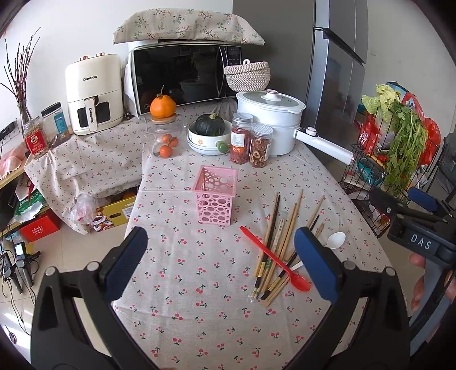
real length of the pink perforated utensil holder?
around 11.7 cm
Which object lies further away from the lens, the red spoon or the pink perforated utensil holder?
Probably the pink perforated utensil holder.
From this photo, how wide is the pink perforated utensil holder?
Just about 6.6 cm.
